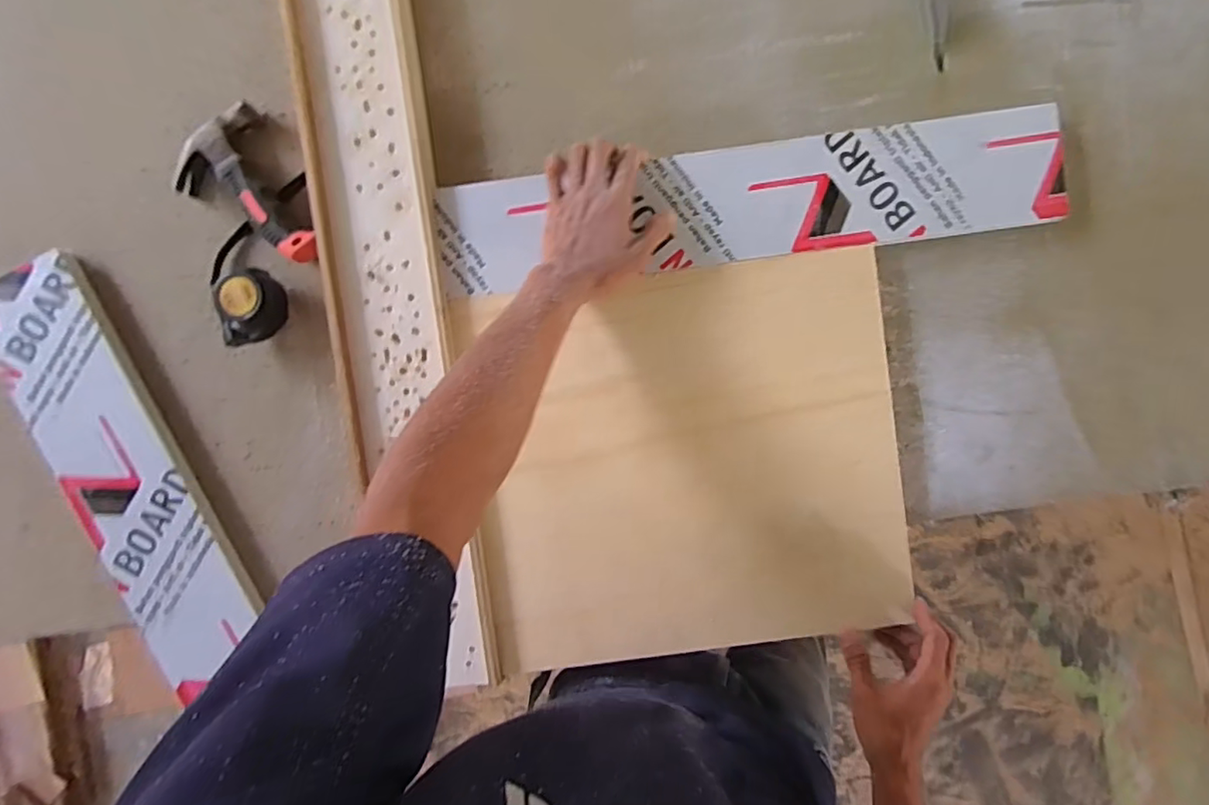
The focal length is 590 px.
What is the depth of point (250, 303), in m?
0.556
